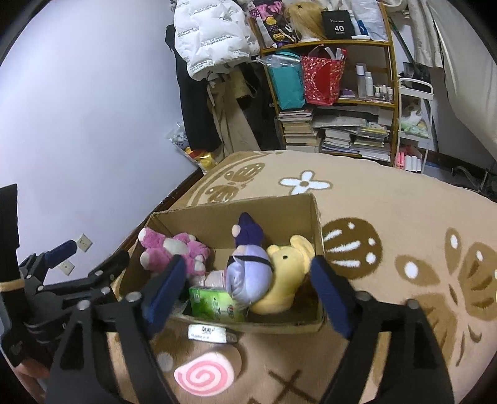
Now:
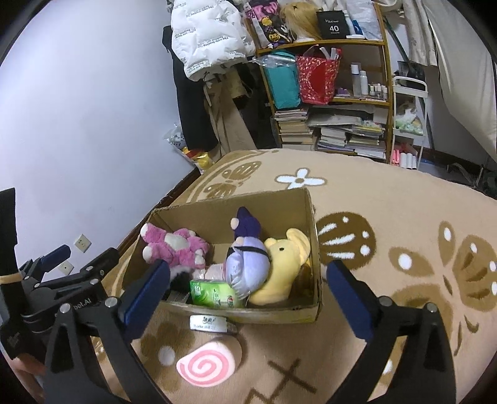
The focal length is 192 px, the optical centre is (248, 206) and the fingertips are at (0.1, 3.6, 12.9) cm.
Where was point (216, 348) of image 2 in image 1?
[215, 358]
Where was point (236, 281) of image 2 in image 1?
[237, 292]
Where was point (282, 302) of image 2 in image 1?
[284, 312]
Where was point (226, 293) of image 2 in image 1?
[226, 302]
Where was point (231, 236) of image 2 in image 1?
[233, 243]
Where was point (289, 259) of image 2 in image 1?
[293, 268]
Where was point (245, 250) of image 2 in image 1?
[246, 260]
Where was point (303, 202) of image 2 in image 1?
[309, 209]
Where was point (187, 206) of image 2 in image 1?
[187, 210]
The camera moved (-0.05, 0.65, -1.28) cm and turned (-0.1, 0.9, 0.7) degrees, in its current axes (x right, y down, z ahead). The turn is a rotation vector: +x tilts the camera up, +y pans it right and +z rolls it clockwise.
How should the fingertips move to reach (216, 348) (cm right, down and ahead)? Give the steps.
Match in image 1: (215, 358)
Lens distortion: too large to triangulate
Depth ≈ 16.9 cm
Right of the camera ≈ -3.6 cm
Down from the camera ≈ 15.8 cm
Offset = (right, down, depth) − fingertips = (-3.6, 15.8, 16.9) − (0.1, 3.6, 12.9) = (-3.7, 12.2, 4.0) cm
Between the fingers? no
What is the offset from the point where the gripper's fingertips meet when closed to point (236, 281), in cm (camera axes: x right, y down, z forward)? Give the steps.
Match in image 1: (237, 292)
Lens distortion: too large to triangulate
Depth ≈ 18.8 cm
Right of the camera ≈ -1.3 cm
Down from the camera ≈ 7.8 cm
Offset = (right, down, depth) − fingertips = (-1.3, 7.8, 18.8) − (0.1, 3.6, 12.9) = (-1.4, 4.2, 5.9) cm
Between the fingers? no
